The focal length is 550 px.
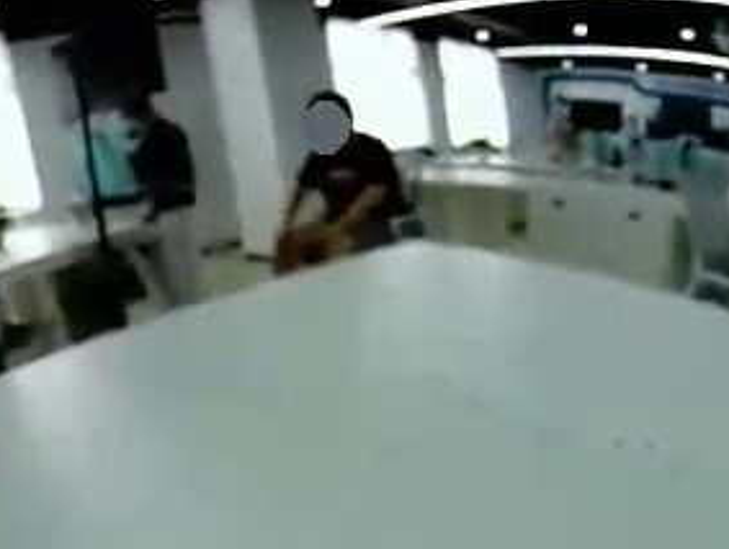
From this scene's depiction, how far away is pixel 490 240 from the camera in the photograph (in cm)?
343.6

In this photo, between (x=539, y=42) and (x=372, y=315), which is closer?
(x=372, y=315)

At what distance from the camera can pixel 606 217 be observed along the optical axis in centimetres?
248.9

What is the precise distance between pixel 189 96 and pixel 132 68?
3.018 meters

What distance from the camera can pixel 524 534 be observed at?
32.1cm

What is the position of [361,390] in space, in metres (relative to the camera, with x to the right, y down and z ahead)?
(-0.002, 0.115, 0.537)

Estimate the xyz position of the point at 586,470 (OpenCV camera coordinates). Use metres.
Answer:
(0.183, 0.139, 0.391)

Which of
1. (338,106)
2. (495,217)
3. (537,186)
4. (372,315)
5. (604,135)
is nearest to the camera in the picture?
(372,315)

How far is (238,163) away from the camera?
172.04 inches

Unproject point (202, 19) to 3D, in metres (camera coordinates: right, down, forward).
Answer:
(-1.279, -2.436, 4.522)

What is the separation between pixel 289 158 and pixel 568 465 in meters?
3.928

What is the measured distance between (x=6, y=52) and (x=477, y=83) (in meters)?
4.988

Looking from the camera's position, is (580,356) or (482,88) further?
(482,88)

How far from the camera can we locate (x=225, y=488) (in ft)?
1.236

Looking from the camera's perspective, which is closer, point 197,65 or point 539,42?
point 197,65

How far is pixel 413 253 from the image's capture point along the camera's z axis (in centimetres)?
116.0

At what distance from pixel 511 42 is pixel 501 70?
1.358 feet

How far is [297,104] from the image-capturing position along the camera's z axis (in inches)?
162.79

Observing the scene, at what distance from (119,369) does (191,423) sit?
0.207 m

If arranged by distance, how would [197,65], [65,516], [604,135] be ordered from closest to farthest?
[65,516], [197,65], [604,135]

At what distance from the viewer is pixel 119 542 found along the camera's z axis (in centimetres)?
31.2

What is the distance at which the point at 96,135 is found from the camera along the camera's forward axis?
179.8 cm

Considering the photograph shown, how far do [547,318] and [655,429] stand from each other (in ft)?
1.002
